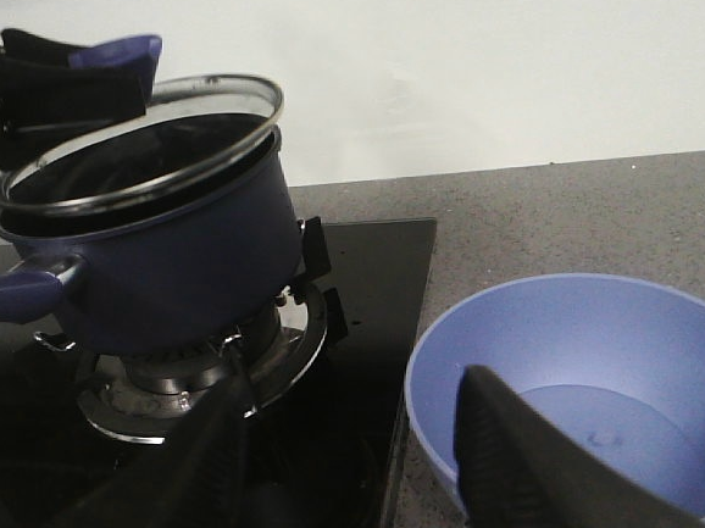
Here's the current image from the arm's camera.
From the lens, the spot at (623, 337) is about 31.1 cm away.
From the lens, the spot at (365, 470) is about 31.9 cm away.
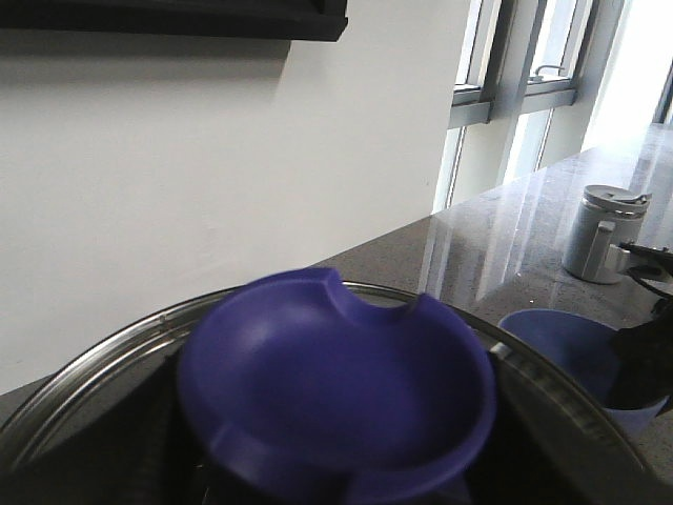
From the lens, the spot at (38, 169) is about 39.1 cm away.
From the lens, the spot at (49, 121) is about 38.4 cm away.
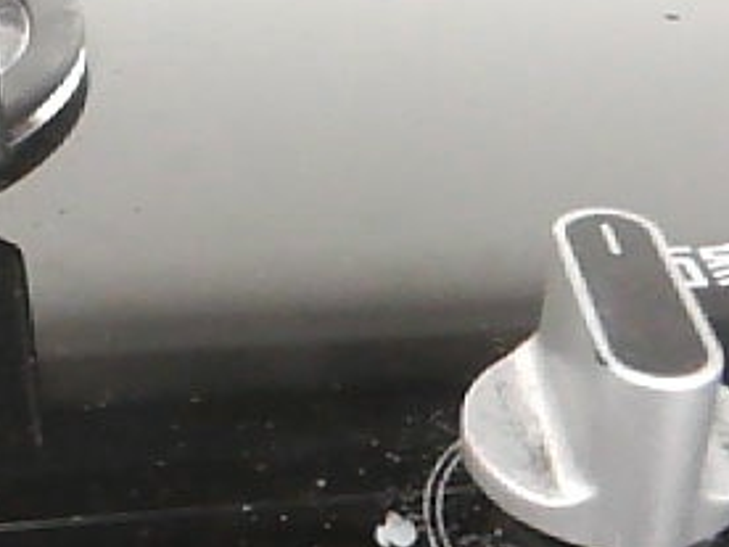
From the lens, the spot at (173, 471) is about 21.3 cm away.
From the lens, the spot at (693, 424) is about 16.4 cm away.
